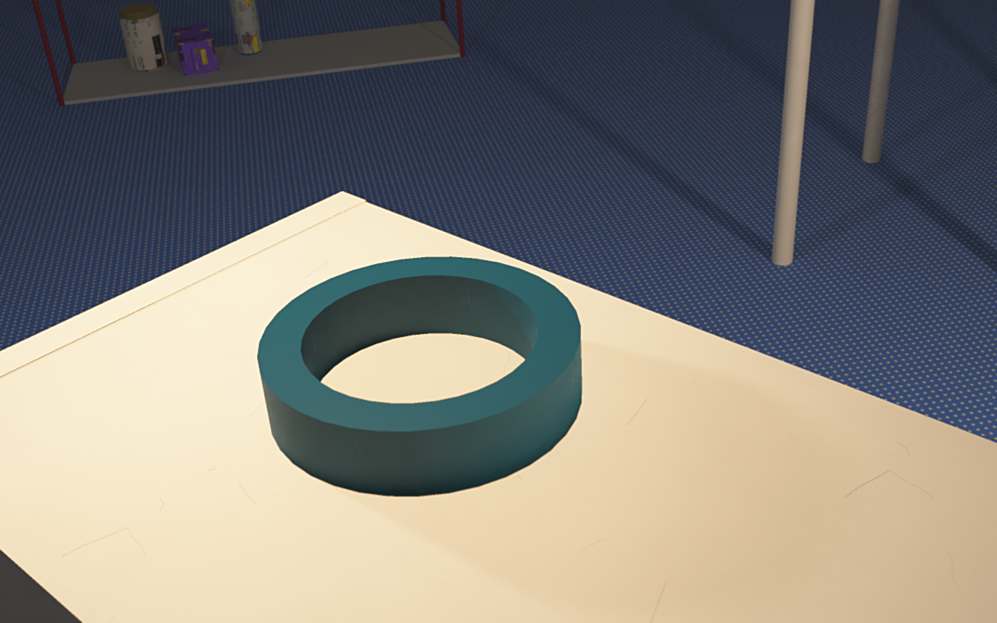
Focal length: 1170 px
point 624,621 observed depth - 297 mm
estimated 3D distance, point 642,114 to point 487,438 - 1821 mm
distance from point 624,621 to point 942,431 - 126 mm
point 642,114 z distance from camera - 2098 mm
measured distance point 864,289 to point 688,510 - 1285 mm
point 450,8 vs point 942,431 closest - point 942,431
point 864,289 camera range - 1540 mm
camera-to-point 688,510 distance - 332 mm
